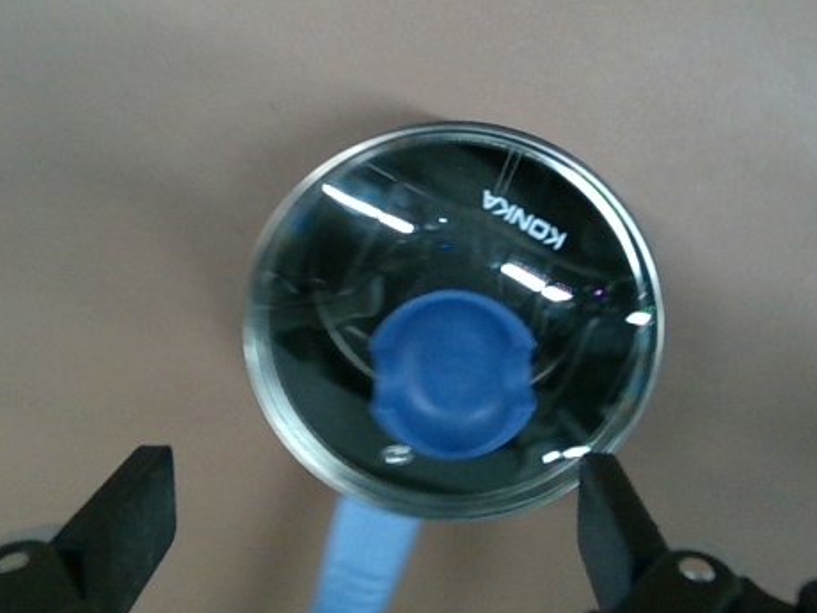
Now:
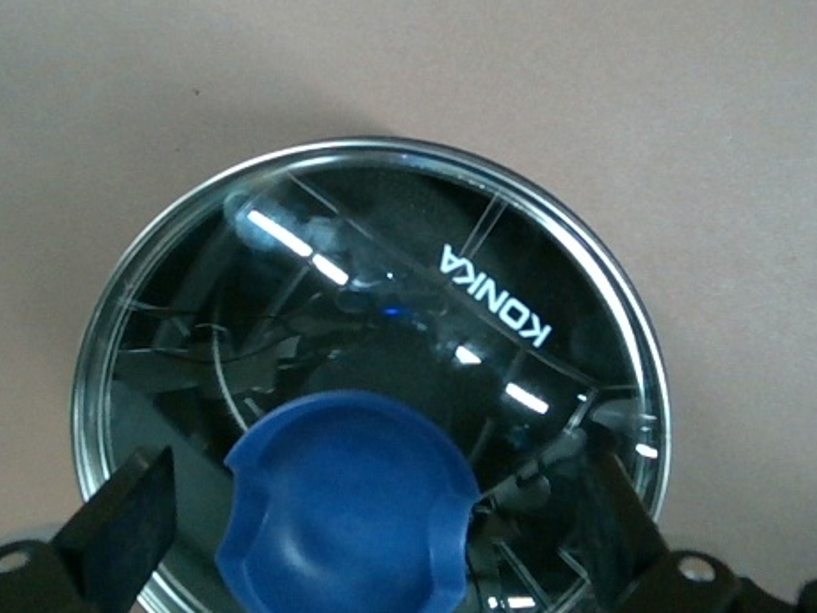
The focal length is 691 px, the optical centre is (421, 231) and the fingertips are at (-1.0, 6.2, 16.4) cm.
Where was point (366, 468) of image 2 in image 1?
[461, 339]
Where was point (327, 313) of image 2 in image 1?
[406, 254]
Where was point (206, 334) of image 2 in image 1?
[309, 287]
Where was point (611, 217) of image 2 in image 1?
[604, 150]
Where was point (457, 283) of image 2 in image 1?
[496, 215]
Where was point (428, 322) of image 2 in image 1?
[481, 246]
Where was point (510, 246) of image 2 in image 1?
[529, 183]
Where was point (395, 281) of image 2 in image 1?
[449, 223]
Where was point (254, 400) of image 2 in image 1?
[354, 325]
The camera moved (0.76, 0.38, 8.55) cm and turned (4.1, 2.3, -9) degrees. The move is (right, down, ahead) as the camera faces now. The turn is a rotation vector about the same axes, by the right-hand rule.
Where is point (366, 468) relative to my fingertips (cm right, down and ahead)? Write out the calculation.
In image 1: (461, 339)
Lens distortion: small
With the camera's turn undone = (461, 339) rotated by (-4.1, -2.3, 9) degrees = (412, 393)
Shift in y = 393 - 468 = -75 px
Pixels from centre = 393 - 231 = 162 px
Depth = (focal length * move down - pixels from centre * move ahead) / shift = (691 * 0.38 - 162 * 8.55) / (-75) = (262.58 - 1385.1) / (-75) = -1122.52 / (-75) = 15.0 cm
Right of the camera = (x - centre x) * depth / focal length = (366 - 421) * 15.0 / 691 = -1.2 cm
Down from the camera = (y - centre y) * depth / focal length = (468 - 231) * 15.0 / 691 = 5.1 cm
Offset = (right, down, depth) - fingertips = (-1.2, 5.1, 15.0) - (-1.0, 6.2, 16.4) = (-0.2, -1.1, -1.4) cm
Between the fingers? maybe
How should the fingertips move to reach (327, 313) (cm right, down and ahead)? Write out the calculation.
In image 1: (406, 254)
Lens distortion: small
With the camera's turn undone = (406, 254) rotated by (-4.1, -2.3, 9) degrees = (371, 299)
Shift in x = 371 - 327 = 44 px
Pixels from centre = 371 - 421 = -50 px
Depth = (focal length * move right - pixels from centre * move ahead) / shift = (691 * 0.76 - (-50) * 8.55) / 44 = (525.16 - (-427.5)) / 44 = 952.66 / 44 = 21.7 cm
Right of the camera = (x - centre x) * depth / focal length = (327 - 421) * 21.7 / 691 = -3.0 cm
Down from the camera = (y - centre y) * depth / focal length = (313 - 231) * 21.7 / 691 = 2.6 cm
Offset = (right, down, depth) - fingertips = (-3.0, 2.6, 21.7) - (-1.0, 6.2, 16.4) = (-2.0, -3.6, 5.3) cm
Between the fingers? no
